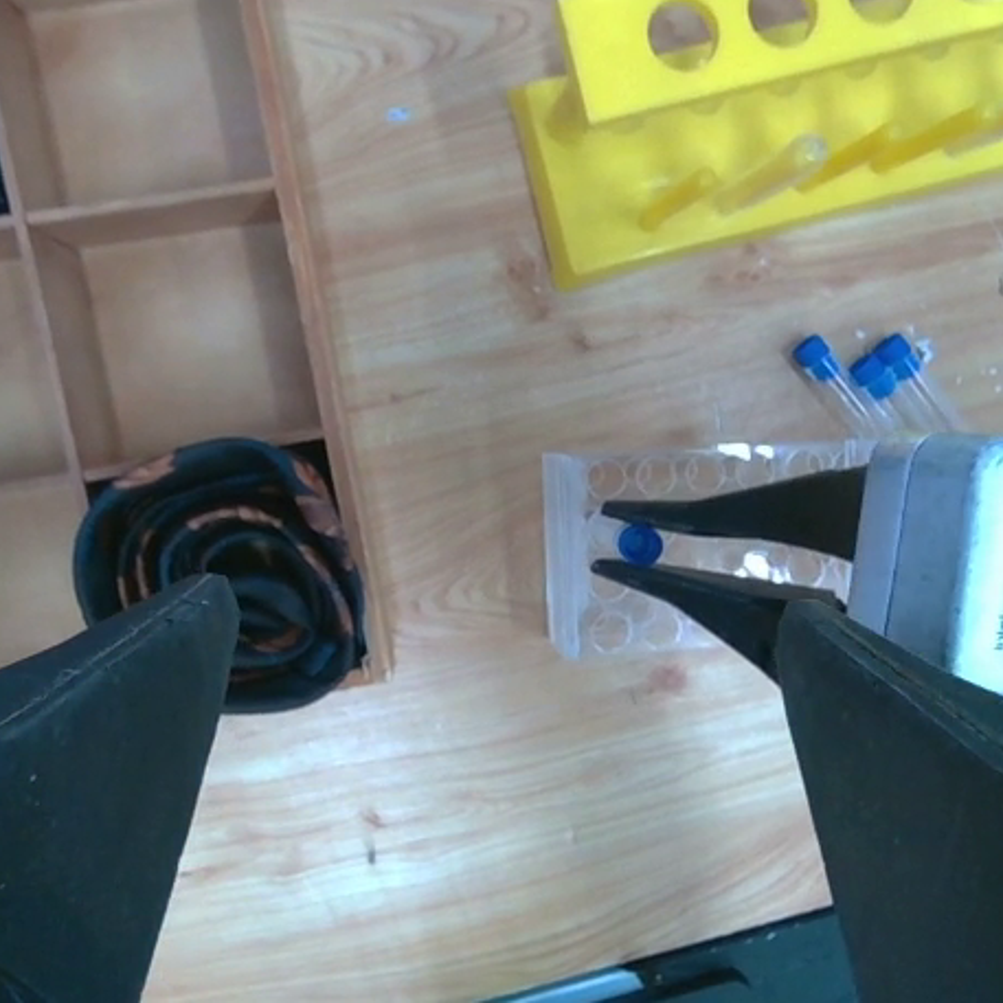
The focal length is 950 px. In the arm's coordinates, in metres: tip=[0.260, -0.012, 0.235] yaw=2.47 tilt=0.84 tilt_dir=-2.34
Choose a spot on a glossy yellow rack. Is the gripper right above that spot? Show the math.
Glossy yellow rack: at (918, 82)
Where the gripper would land: (447, 512)
Offset right in the picture ≈ 0.180 m
Offset up in the picture ≈ 0.171 m
Picture right, in the arm's axes = (cos(yaw), sin(yaw)) = (cos(2.47), sin(2.47)) = (-0.783, 0.622)
Picture up, in the arm's axes = (-sin(yaw), cos(yaw)) = (-0.622, -0.783)
Move = offset right × picture right + offset up × picture up = 0.180 × (-0.783, 0.622) + 0.171 × (-0.622, -0.783) = (-0.247, -0.022) m
New position = tip + move = (0.260, -0.012) + (-0.247, -0.022) = (0.013, -0.034) m
Length of the move = √((-0.247)² + (-0.022)²) = 0.248 m
Lined up (within 0.02 m)? 0.248 ≥ 0.02, so no
